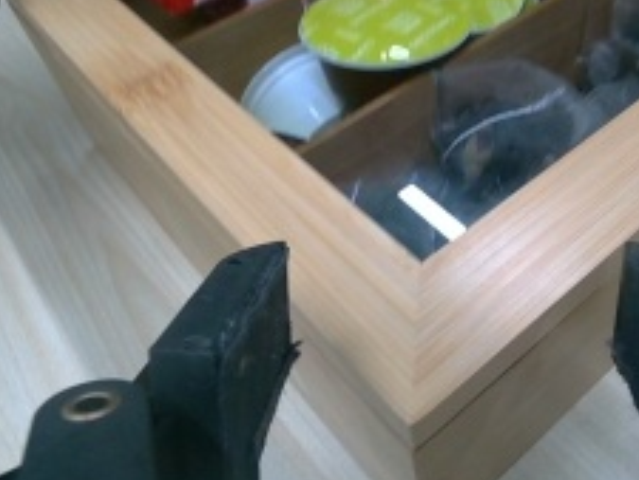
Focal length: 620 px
Q1. What is the distance between the spot at (435,345) and the spot at (577,302), measured point to point? Answer in centimetres.
A1. 3.4 centimetres.

Q2. If I'm looking through this camera, how far away is the spot at (435,345)? Answer in centimetres.
A2. 10.8 centimetres.

Q3. Please tell me the depth of the spot at (518,382) as seen from the camera. Answer in centimetres.
A3. 12.4 centimetres.

Q4. Tell me how far into the scene the spot at (577,302) sits, measured from the camera. Answer in centimetres.
A4. 11.9 centimetres.

Q5. Is the spot at (316,438) out past 30 centimetres from the camera? Return a boolean.
A5. False

Q6. How long would a straight line from the spot at (399,421) to the spot at (316,438) be? Answer in centimetres.
A6. 9.5 centimetres.

